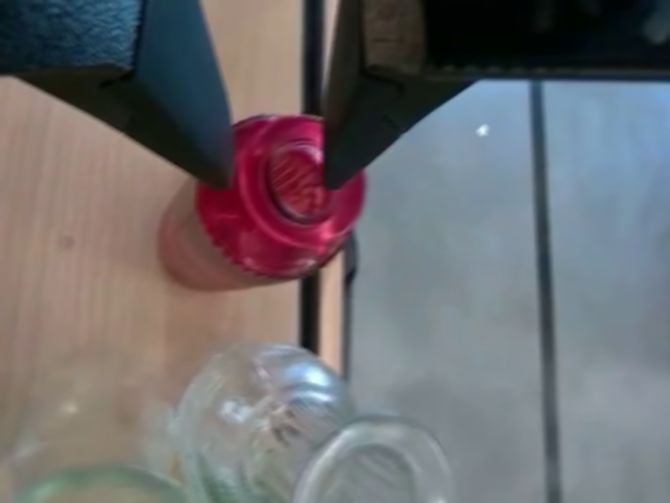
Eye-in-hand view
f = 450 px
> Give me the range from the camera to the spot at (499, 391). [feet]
5.0ft
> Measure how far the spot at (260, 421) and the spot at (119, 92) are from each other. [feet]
0.4ft
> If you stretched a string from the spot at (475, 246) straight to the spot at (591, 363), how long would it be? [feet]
2.3ft
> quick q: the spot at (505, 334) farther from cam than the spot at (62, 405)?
Yes
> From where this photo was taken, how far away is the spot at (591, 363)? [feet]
5.8ft
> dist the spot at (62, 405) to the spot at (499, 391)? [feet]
5.1ft
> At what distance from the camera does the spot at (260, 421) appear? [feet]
0.5ft
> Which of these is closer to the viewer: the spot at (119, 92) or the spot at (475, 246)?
The spot at (119, 92)
